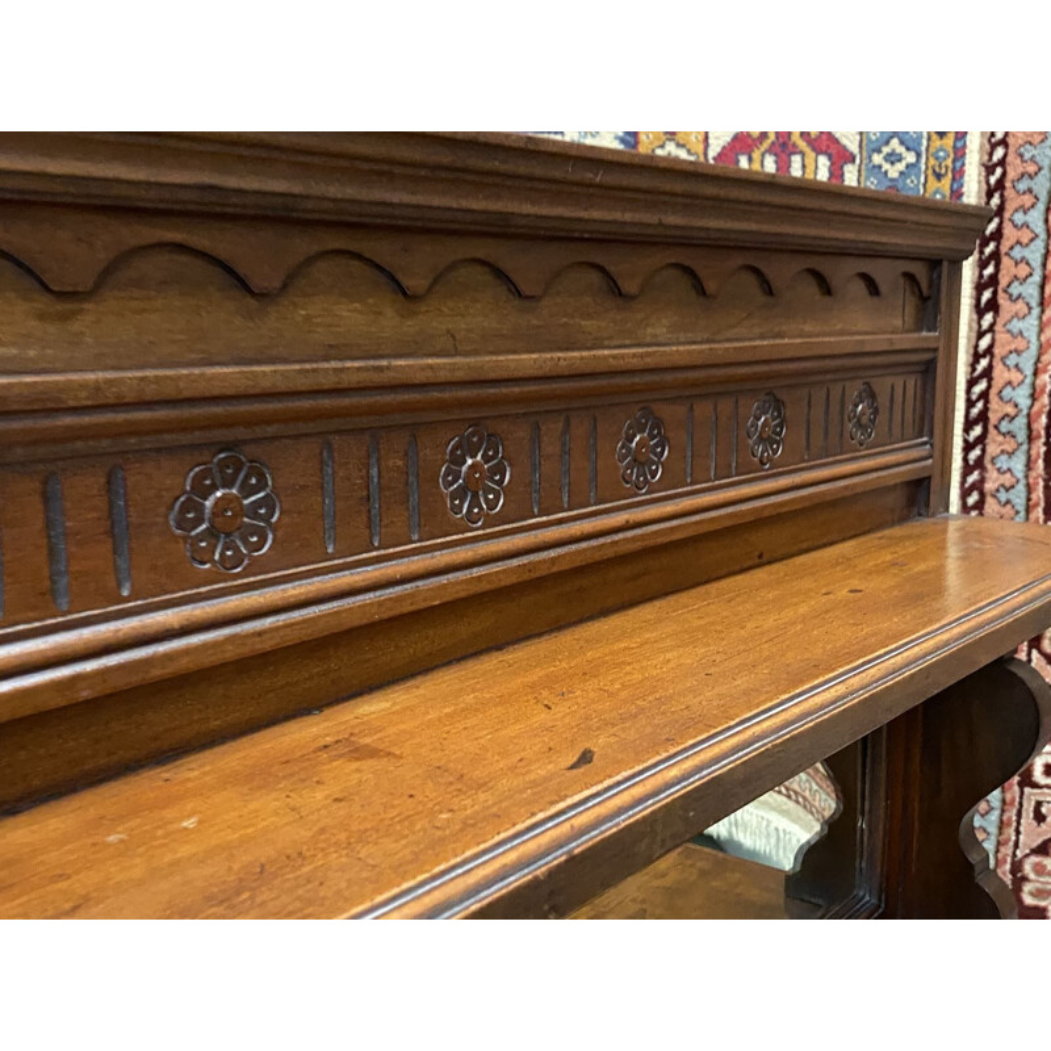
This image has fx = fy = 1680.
**Planning a pinch grasp on the carved flower rosette at (226, 513): how wide is it, in mm?**
It's about 47 millimetres across.

**Depth reading at the carved flower rosette at (226, 513), in mm?**
About 686 millimetres from the camera.

